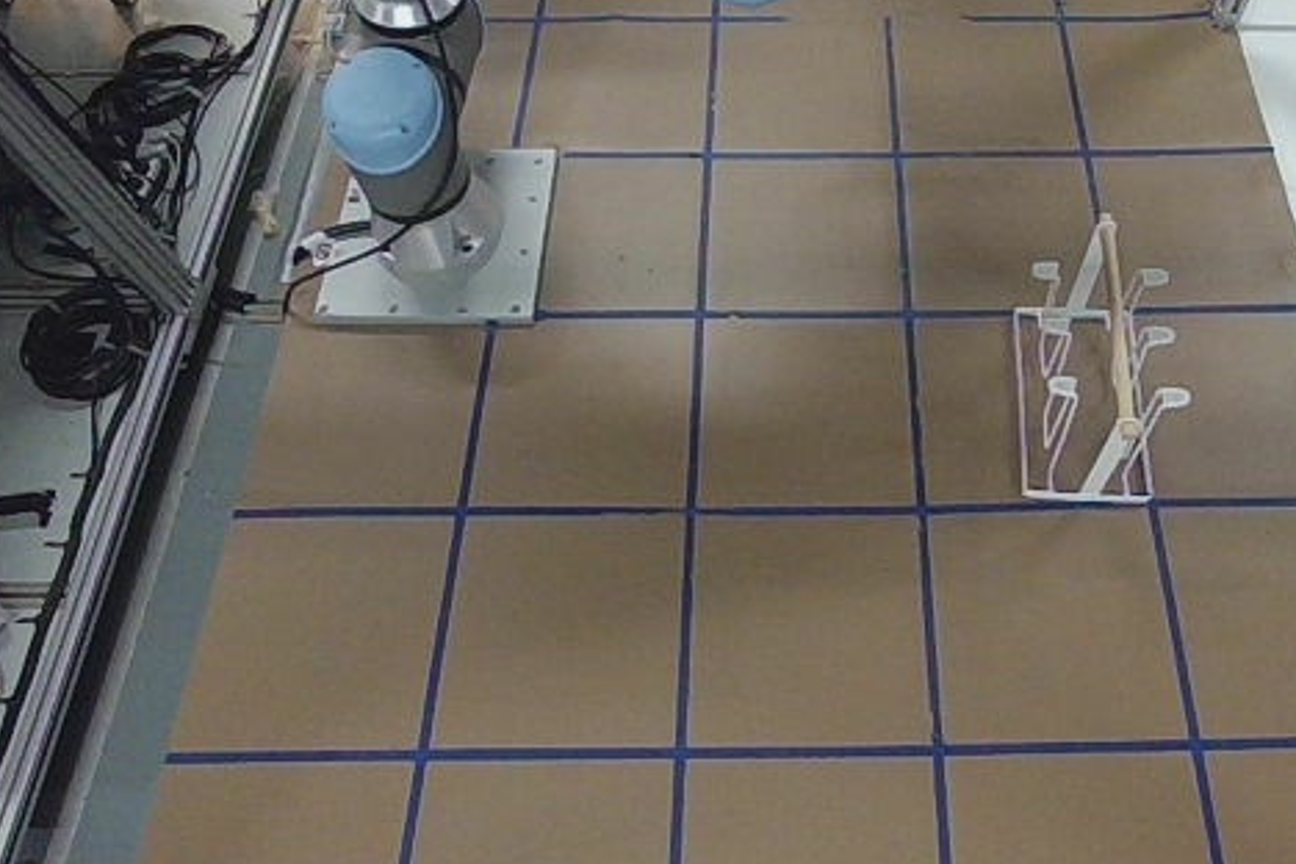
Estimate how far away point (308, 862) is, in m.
0.902
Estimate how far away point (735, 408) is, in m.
1.120
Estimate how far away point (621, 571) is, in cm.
102.9
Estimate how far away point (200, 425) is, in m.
2.013
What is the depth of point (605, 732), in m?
0.955
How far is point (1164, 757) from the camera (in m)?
0.937
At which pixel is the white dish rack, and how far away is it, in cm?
(1092, 416), 110.7 cm
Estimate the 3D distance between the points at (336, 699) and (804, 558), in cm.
46.5
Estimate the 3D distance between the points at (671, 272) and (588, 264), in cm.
10.1
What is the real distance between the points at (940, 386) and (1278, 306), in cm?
40.9
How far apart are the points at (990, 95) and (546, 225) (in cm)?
59.8
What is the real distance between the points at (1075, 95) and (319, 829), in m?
1.185
